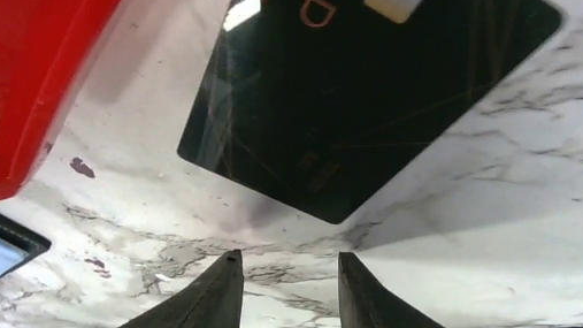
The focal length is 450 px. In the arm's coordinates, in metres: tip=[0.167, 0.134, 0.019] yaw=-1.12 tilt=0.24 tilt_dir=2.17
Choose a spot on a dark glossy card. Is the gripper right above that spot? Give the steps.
Dark glossy card: pixel (367, 32)
Spot straight below the gripper: (297, 237)
Offset right in the image ≈ 0.018 m
Offset up in the image ≈ 0.080 m
Image right, in the arm's axes = (cos(yaw), sin(yaw)) = (cos(-1.12), sin(-1.12)) = (0.436, -0.900)
Image up, in the arm's axes = (-sin(yaw), cos(yaw)) = (0.900, 0.436)
Move = offset right · image right + offset up · image up = 0.018 · (0.436, -0.900) + 0.080 · (0.900, 0.436) = (0.080, 0.019) m
Target = tip + move = (0.167, 0.134) + (0.080, 0.019) = (0.247, 0.153) m
Distance to move = √(0.080² + 0.019²) = 0.082 m
Lined up (within 0.02 m)? 0.082 ≥ 0.02, so no
